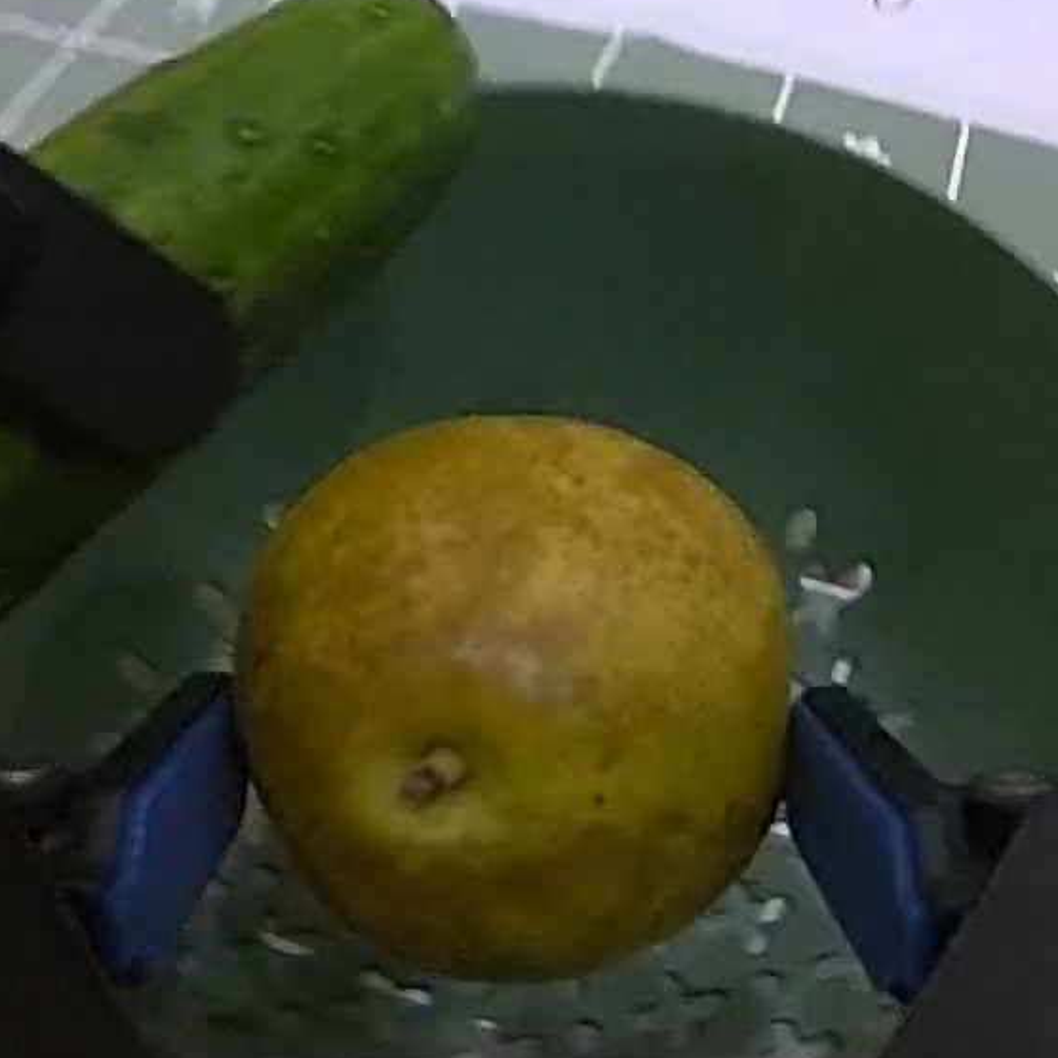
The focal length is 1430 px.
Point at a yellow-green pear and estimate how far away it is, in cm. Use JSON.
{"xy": [516, 689], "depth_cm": 11.3}
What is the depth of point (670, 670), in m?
0.118
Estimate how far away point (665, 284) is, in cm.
25.5
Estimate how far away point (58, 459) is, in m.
0.124
